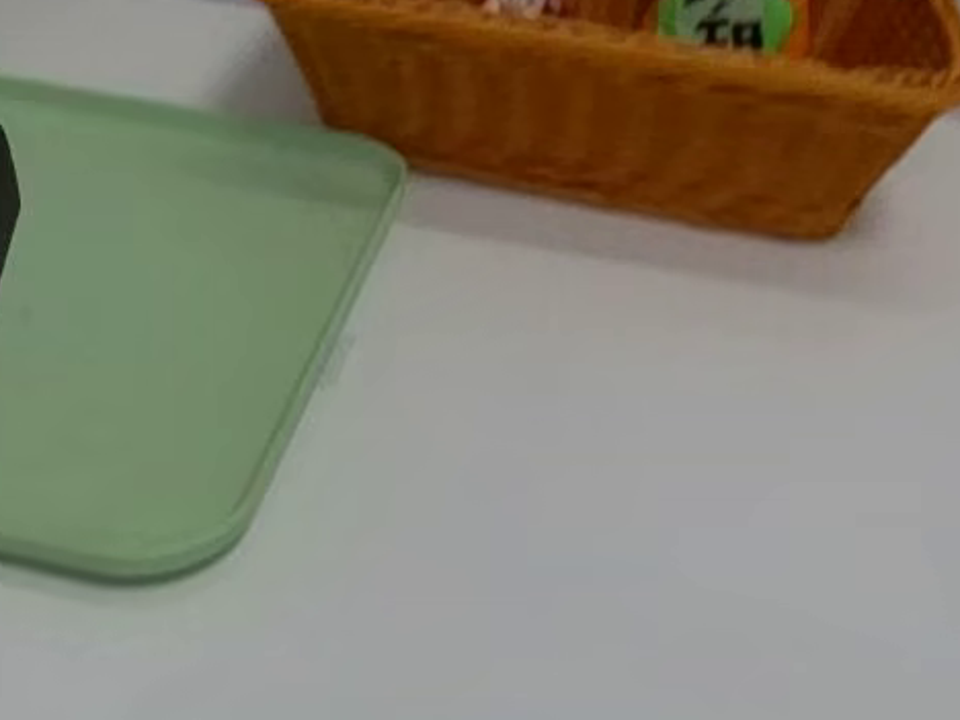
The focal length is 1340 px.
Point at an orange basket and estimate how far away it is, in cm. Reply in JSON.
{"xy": [565, 105], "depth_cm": 53.1}
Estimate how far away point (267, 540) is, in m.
0.382
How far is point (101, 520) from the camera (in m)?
0.382
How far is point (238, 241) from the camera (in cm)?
51.7
